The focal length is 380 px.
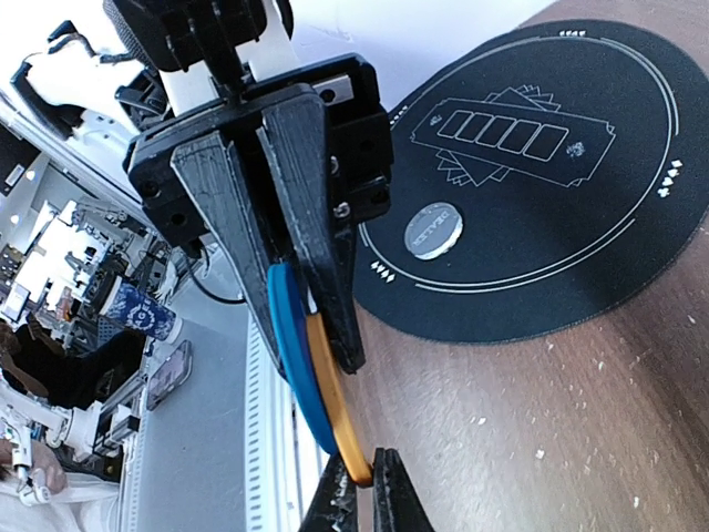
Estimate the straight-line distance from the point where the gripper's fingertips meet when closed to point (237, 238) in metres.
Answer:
0.07

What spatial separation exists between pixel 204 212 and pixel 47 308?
3.58 m

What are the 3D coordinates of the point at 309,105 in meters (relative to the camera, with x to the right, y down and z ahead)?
(-0.015, -0.048, 0.107)

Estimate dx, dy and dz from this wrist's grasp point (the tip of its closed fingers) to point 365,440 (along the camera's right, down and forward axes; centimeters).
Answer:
(0.3, 9.6, 20.3)

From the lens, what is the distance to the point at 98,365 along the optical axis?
5.772 feet

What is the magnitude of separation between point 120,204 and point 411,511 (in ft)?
2.50

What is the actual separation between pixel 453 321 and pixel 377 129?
20.2 centimetres

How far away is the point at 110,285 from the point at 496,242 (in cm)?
64.1

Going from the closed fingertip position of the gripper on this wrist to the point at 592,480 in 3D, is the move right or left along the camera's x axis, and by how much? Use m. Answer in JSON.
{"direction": "right", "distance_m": 0.137}

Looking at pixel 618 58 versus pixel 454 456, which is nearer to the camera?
pixel 454 456

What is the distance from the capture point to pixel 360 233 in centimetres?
45.1

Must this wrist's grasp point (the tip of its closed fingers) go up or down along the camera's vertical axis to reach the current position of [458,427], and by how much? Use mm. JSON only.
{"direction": "down", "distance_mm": 65}

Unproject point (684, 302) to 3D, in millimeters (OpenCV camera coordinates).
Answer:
(211, 26, 181)

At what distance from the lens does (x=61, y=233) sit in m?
2.92

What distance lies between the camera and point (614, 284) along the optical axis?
22.2 cm

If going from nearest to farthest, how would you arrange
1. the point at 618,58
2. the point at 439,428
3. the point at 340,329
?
the point at 340,329 → the point at 439,428 → the point at 618,58

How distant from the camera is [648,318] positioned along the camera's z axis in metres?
0.20

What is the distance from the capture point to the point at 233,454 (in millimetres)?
387

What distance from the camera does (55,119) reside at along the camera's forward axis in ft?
1.00

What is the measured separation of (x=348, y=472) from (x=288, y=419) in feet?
1.05

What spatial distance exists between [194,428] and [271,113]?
50.8 cm

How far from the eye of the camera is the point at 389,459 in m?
0.08

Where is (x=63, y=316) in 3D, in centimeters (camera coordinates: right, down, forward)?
(-256.7, 46.4, 254.4)

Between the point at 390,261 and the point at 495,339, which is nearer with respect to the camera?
the point at 495,339

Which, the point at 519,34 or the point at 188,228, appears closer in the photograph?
the point at 188,228

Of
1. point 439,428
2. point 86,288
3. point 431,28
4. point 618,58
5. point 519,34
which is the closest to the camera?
point 439,428

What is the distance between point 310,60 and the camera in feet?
1.79
